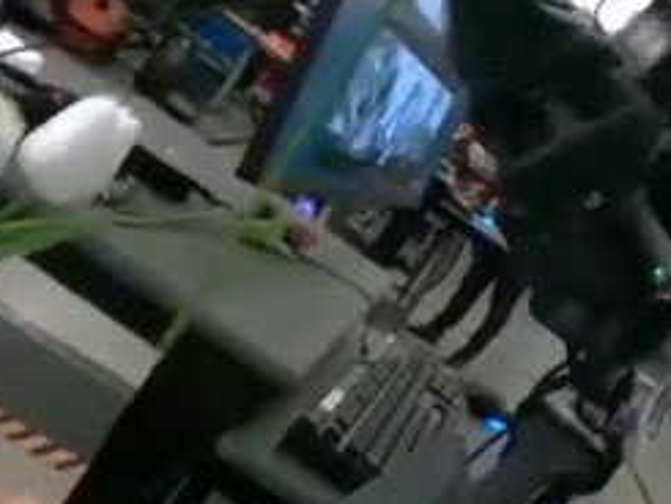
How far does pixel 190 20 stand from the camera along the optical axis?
5.850m

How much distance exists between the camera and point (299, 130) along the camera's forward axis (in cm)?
80.9

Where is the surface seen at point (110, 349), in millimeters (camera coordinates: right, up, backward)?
(-679, -312, -3024)

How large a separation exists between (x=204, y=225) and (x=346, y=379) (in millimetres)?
222

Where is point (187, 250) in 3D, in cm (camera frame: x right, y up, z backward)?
(-13.5, 0.0, -91.5)

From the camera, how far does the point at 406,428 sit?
0.972 meters

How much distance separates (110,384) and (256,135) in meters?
2.168

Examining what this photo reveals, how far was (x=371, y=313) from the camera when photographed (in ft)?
3.939

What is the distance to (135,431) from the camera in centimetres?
83.0

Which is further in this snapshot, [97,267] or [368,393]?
[368,393]

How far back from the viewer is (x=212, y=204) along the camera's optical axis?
1.071 metres

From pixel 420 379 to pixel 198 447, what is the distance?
41.0 cm

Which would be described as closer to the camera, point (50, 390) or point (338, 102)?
point (338, 102)

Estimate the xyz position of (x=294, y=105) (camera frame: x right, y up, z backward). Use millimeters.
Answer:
(-29, 120, -775)

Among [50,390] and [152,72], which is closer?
[50,390]

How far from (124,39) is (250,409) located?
210.74 inches

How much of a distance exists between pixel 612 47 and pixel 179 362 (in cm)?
55.2

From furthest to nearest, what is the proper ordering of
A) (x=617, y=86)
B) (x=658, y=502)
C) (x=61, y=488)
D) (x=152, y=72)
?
1. (x=152, y=72)
2. (x=658, y=502)
3. (x=61, y=488)
4. (x=617, y=86)

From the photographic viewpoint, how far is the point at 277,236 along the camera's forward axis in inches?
43.85

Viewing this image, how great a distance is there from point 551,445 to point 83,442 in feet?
6.567

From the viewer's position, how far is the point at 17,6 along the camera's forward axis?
917 millimetres

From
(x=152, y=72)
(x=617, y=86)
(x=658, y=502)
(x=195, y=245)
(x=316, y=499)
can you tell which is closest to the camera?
(x=617, y=86)

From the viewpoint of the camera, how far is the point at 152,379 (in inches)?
32.53
